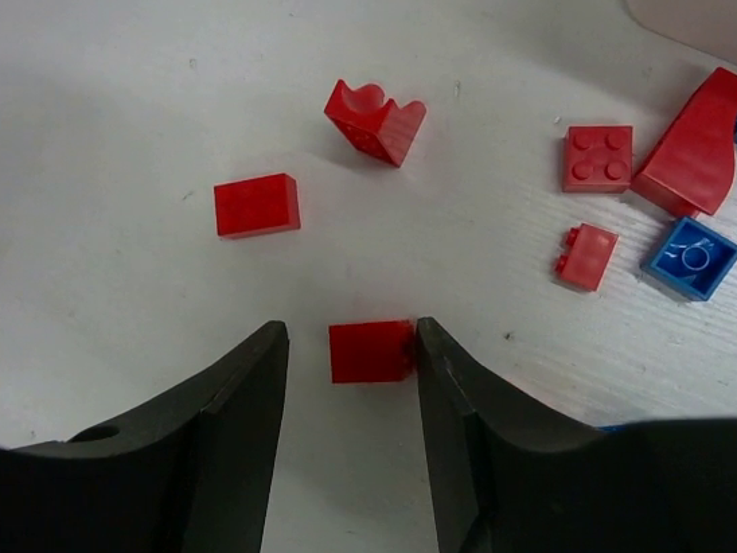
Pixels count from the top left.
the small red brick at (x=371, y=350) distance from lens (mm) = 143
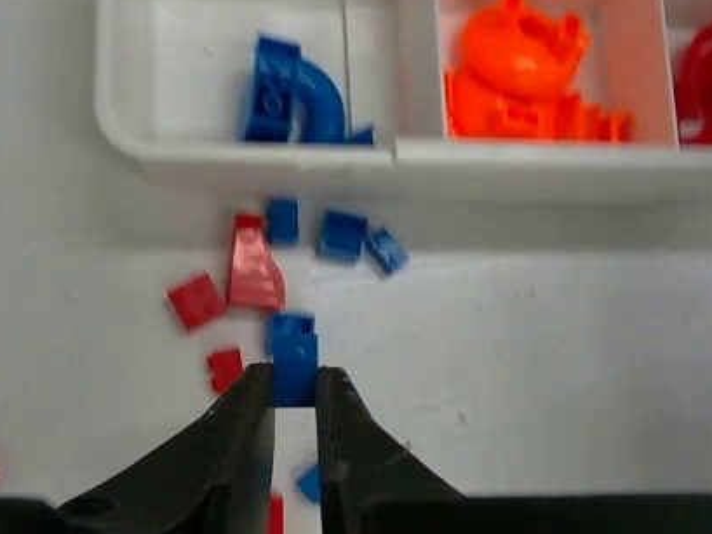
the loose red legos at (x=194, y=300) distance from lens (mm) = 231
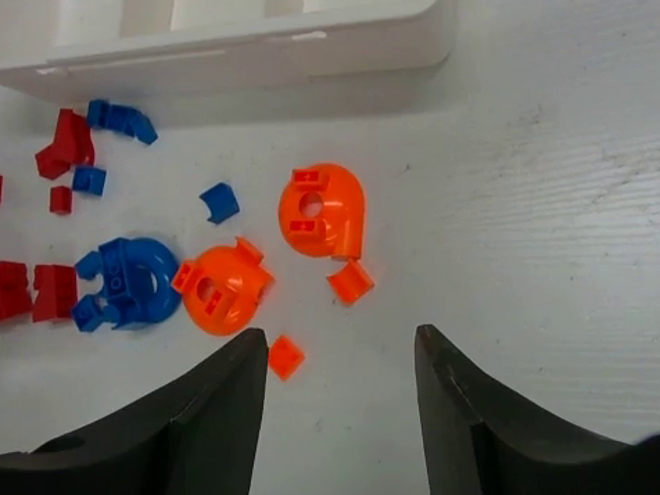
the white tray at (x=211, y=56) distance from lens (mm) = 263
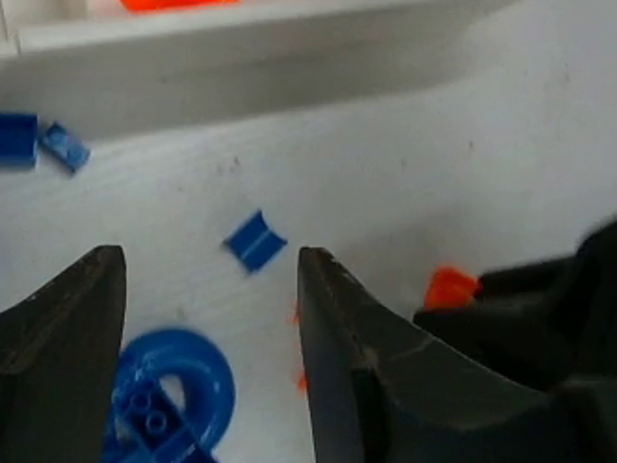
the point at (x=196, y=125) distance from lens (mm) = 258
